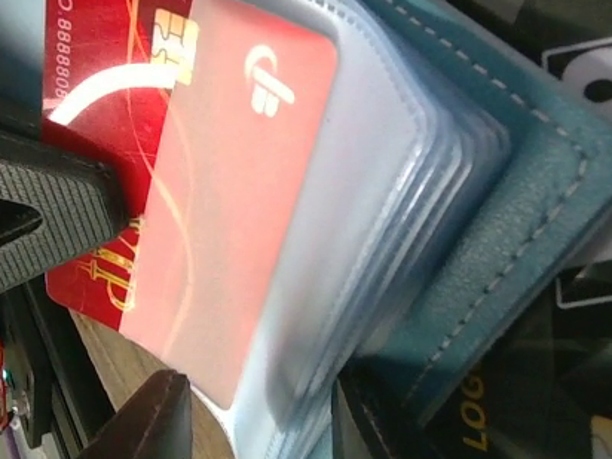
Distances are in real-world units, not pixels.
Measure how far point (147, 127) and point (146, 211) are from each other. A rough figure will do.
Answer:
2 cm
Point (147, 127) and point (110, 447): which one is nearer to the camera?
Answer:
point (110, 447)
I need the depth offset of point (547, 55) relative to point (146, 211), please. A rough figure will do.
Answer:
-4 cm
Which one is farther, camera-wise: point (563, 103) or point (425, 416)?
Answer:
point (425, 416)
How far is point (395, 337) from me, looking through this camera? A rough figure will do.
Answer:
9 cm
